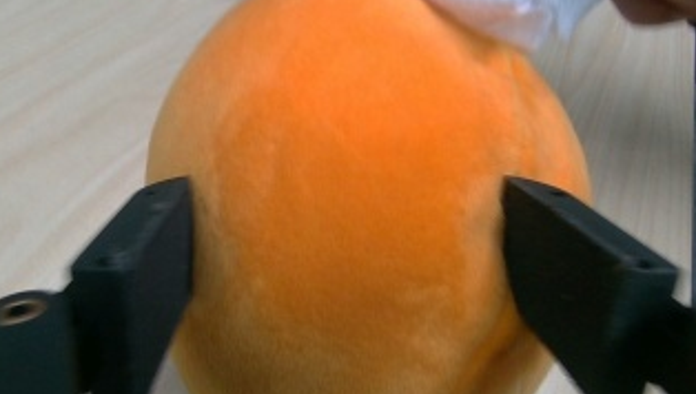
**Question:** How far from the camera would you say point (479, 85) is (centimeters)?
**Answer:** approximately 11.1 cm

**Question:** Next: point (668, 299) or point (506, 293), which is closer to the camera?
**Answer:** point (668, 299)

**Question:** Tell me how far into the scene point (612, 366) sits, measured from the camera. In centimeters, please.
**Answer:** approximately 7.2 cm

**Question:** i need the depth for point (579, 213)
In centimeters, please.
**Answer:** approximately 8.2 cm

